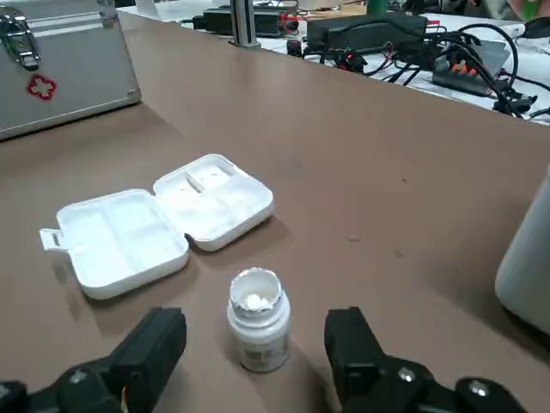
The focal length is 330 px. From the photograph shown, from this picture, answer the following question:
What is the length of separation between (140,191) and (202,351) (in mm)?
165

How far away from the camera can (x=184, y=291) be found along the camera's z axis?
23.2 cm

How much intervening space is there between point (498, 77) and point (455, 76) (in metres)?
0.07

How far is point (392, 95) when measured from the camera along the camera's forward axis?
505mm

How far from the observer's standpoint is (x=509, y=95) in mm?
492

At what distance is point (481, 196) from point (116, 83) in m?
0.49

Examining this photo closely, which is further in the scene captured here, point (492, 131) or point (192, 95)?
point (192, 95)

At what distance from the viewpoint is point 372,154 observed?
0.37 m

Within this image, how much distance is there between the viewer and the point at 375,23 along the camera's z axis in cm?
66.5

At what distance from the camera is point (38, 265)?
0.846ft

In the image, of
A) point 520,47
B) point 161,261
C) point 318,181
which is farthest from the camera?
point 520,47

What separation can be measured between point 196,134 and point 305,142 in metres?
0.14

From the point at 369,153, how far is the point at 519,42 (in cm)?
66.8

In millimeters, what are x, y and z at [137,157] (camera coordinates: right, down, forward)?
(-165, -62, 389)

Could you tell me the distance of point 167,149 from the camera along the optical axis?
0.40m

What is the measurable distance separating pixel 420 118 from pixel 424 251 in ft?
0.83

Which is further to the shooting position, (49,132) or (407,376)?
(49,132)

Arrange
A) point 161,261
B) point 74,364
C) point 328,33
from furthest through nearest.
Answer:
1. point 328,33
2. point 161,261
3. point 74,364

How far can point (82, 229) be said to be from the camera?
25.9cm

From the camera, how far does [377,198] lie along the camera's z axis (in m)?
0.31

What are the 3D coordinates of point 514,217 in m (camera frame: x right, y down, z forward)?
(0.199, 0.006, 0.277)

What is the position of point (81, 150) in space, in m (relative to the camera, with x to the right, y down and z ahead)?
(-0.243, -0.074, 0.409)

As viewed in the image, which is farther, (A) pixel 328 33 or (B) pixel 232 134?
(A) pixel 328 33
